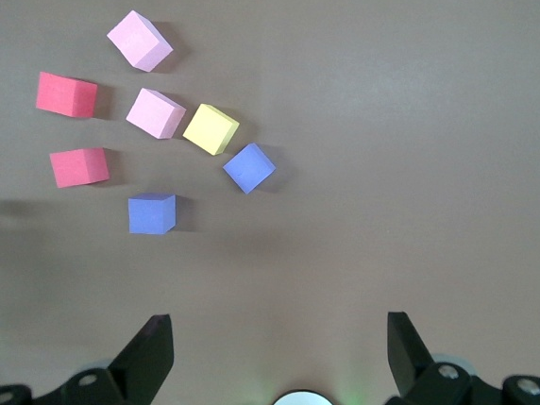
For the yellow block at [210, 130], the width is 6.8 centimeters.
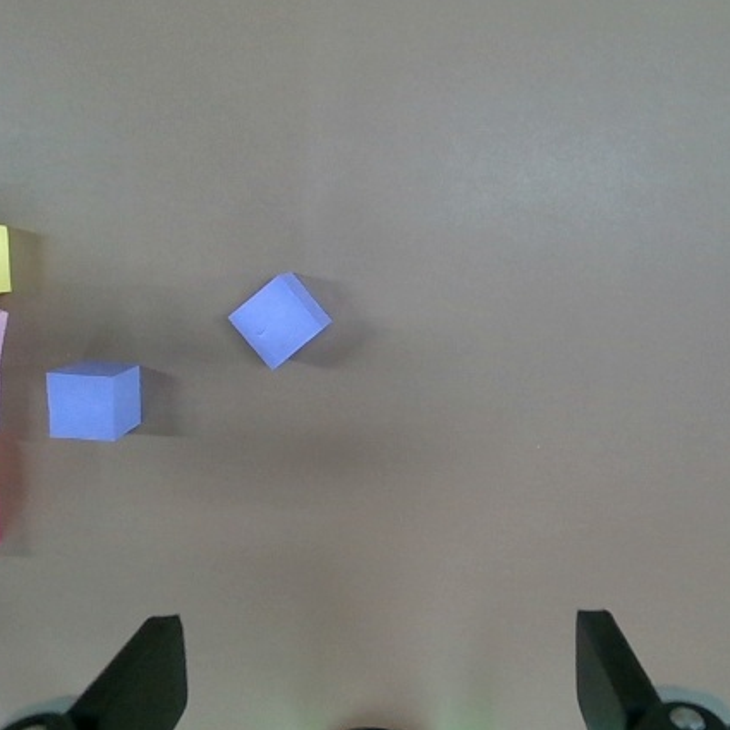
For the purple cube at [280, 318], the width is 7.0 centimeters.
